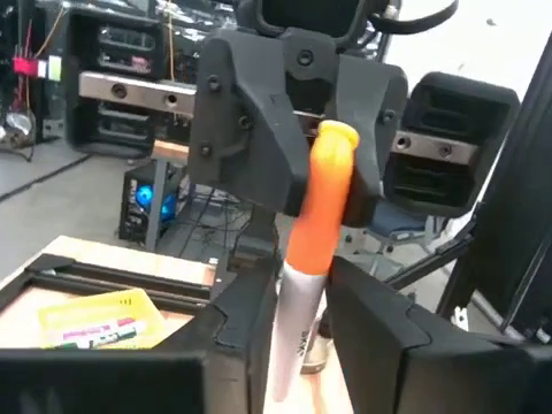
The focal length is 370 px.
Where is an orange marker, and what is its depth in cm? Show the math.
Location: (315, 234)
Opposite edges: (286, 256), (329, 266)
Apparent span = sqrt((329 - 286)^2 + (266 - 256)^2) = 44 px
Real span: about 1.2 cm
Depth = focal length * real span / apparent span = 370 * 1.2 / 44 = 10.1 cm
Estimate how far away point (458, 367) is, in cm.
4.5
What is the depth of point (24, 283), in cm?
60.7
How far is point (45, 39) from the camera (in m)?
4.099
